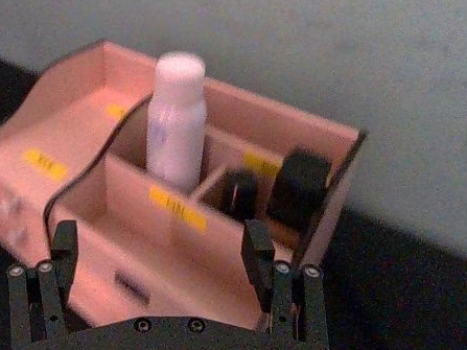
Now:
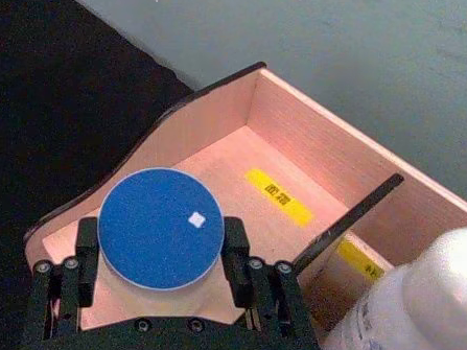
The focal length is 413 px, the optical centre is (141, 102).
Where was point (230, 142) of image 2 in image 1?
[96, 96]
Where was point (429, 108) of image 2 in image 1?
[209, 54]
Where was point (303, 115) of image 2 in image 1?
[132, 64]
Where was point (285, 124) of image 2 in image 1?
[125, 75]
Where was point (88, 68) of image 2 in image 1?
out of view
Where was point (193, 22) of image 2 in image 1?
[68, 40]
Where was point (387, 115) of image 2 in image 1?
hidden
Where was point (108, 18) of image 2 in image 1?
[5, 56]
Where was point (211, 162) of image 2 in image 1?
[84, 108]
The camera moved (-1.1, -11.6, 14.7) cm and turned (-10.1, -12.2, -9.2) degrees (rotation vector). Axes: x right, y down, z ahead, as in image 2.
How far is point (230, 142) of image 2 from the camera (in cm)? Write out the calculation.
Match in image 1: (96, 96)
Lens distortion: small
Without the rotation = (96, 96) rotated by (10.1, 12.2, 9.2) degrees = (192, 22)
Parallax in y = 22 - 142 = -120 px
Pixels from centre = 22 - 102 = -80 px
Depth = (focal length * move down - pixels from centre * move ahead) / parallax = (413 * (-11.6) - (-80) * 14.7) / (-120) = (-4790.8 - (-1176)) / (-120) = -3614.8 / (-120) = 30.1 cm
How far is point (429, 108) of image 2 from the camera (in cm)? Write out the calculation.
Match in image 1: (209, 54)
Lens distortion: small
Without the rotation = (209, 54) rotated by (10.1, 12.2, 9.2) degrees = (322, -7)
Parallax in y = -7 - 108 = -115 px
Pixels from centre = -7 - 102 = -109 px
Depth = (focal length * move down - pixels from centre * move ahead) / parallax = (413 * (-11.6) - (-109) * 14.7) / (-115) = (-4790.8 - (-1602.3)) / (-115) = -3188.5 / (-115) = 27.7 cm
